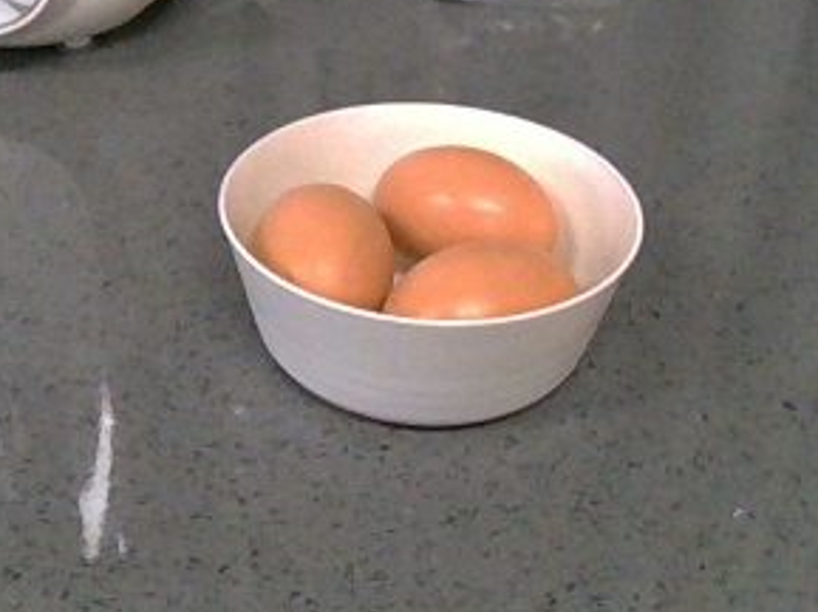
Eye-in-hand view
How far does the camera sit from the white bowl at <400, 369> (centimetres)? 28.6 cm from the camera.
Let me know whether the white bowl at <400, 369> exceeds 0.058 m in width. Yes.
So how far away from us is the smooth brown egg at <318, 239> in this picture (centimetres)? Looks like 31.2 cm.
